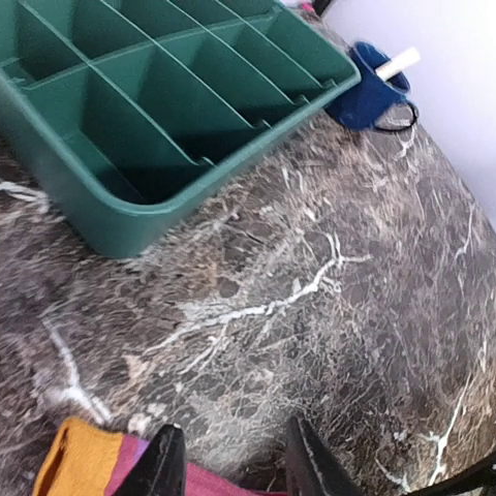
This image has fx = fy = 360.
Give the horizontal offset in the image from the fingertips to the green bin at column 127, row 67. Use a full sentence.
With respect to the gripper tips, the lateral displacement of the green bin at column 127, row 67 is 7.5 centimeters to the left.

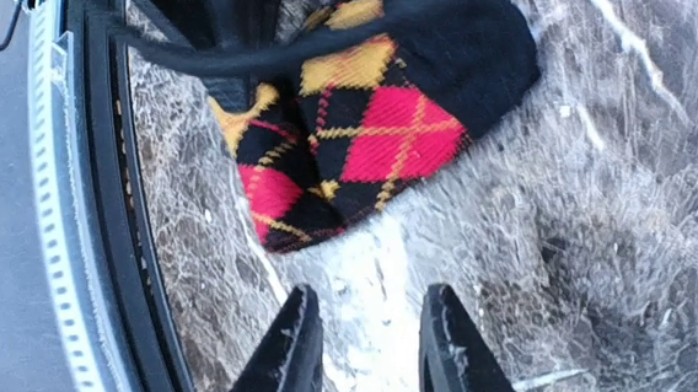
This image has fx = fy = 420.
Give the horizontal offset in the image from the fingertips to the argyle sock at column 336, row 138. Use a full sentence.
With respect to the gripper tips, the lateral displacement of the argyle sock at column 336, row 138 is 1.4 centimeters to the left.

